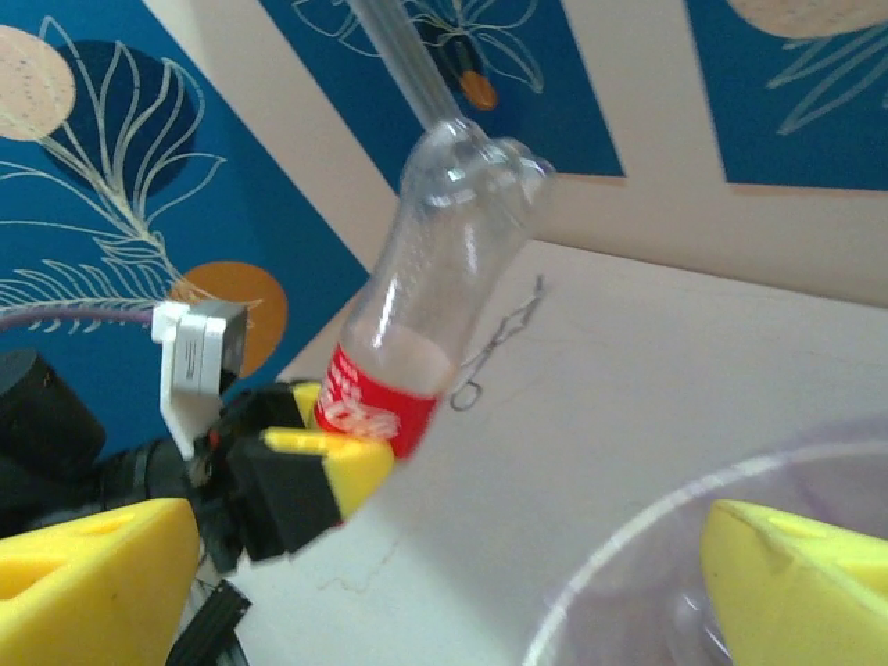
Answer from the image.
- Suppose the fingertips of the gripper sit at the origin. Along the camera axes, x right, y down, z forward, where is the red label, in inches?
= (-1.7, 0.1, 6.7)
- Relative to the point where the closed fingertips meet, find the position of the bottle along the camera axes x right, y down, z forward. Give the answer in inches.
= (0.5, -3.6, 4.9)
